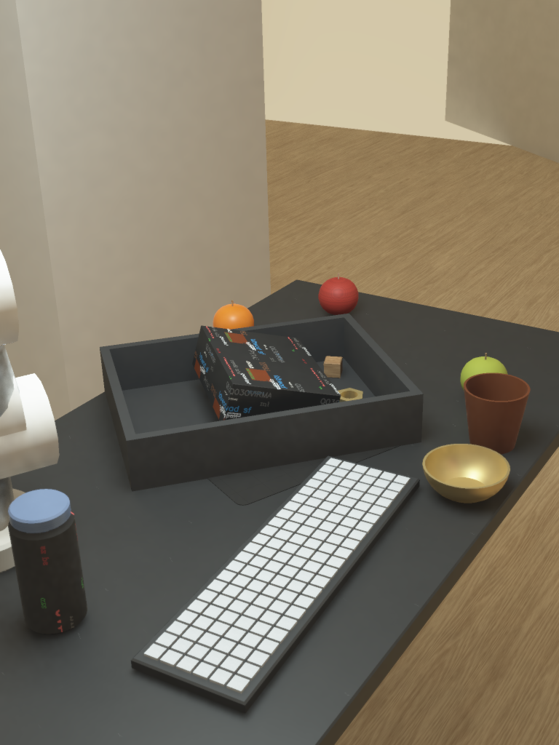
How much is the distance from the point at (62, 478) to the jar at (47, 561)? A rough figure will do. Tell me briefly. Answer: Around 33 centimeters, point to point.
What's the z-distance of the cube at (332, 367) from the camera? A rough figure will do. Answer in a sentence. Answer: I'd say 152 centimeters.
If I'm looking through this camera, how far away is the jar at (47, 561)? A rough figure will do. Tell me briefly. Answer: 97 centimeters from the camera.
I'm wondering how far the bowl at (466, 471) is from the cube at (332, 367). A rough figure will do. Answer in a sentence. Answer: That's roughly 33 centimeters.
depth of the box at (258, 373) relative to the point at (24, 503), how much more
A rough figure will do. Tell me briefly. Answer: 36 centimeters more distance.
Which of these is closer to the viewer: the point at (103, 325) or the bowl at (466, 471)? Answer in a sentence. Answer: The bowl at (466, 471) is closest.
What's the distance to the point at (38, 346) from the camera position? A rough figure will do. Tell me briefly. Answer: Depth: 224 centimeters.
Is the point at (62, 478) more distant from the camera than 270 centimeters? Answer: No.
